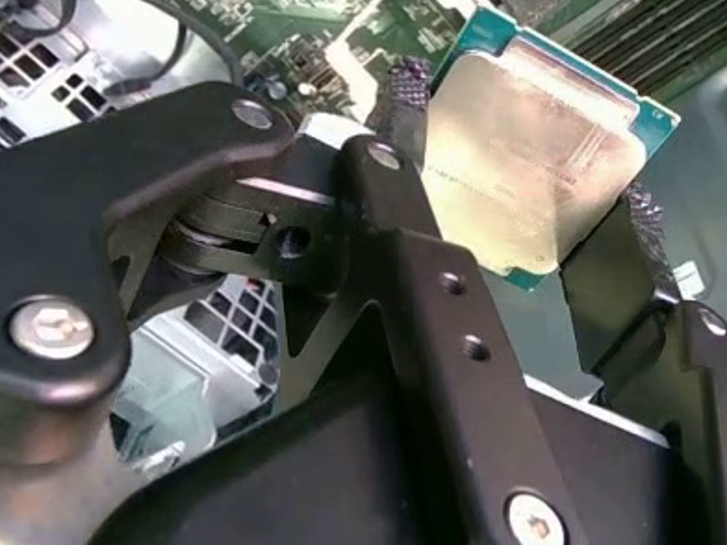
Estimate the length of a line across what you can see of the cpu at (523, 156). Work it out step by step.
Physical size: about 4.2 cm
Edges: (429, 99), (608, 207)
Size in pixels = sqrt((608 - 429)^2 + (207 - 99)^2) = 209 px
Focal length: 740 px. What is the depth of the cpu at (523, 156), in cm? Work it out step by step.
Depth = focal length * physical size / size in pixels = 740 * 4.2 / 209 = 14.9 cm
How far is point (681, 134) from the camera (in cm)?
31.0
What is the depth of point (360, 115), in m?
0.338
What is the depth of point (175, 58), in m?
0.328
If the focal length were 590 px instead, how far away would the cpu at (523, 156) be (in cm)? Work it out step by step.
Depth = focal length * physical size / size in pixels = 590 * 4.2 / 209 = 11.9 cm
